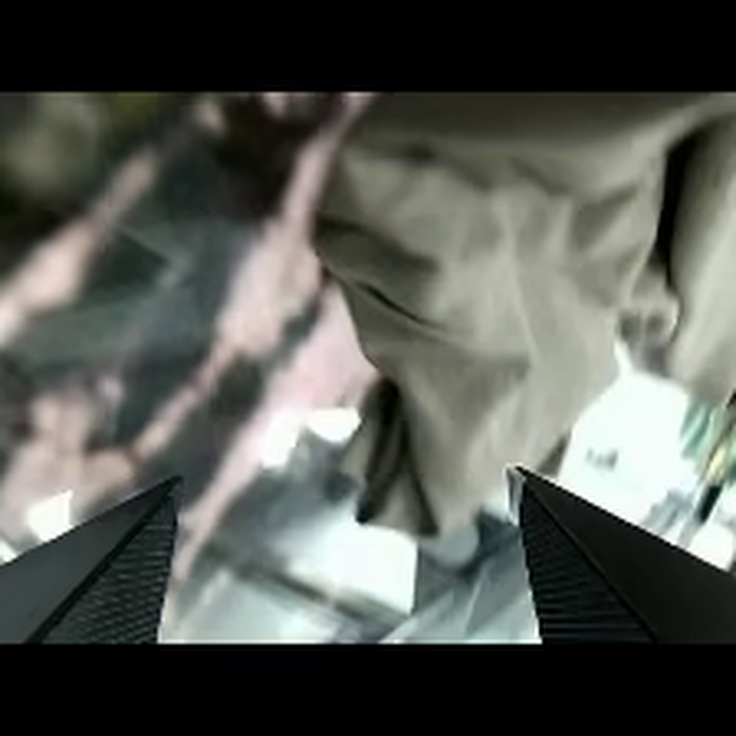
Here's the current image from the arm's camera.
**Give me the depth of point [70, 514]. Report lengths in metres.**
~0.162 m

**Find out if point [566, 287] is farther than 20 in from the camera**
No

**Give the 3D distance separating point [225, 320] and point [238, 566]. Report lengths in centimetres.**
~8.2 cm

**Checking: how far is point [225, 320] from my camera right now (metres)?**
~0.170 m

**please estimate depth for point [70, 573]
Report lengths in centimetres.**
~8.6 cm

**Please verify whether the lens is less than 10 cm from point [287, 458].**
No

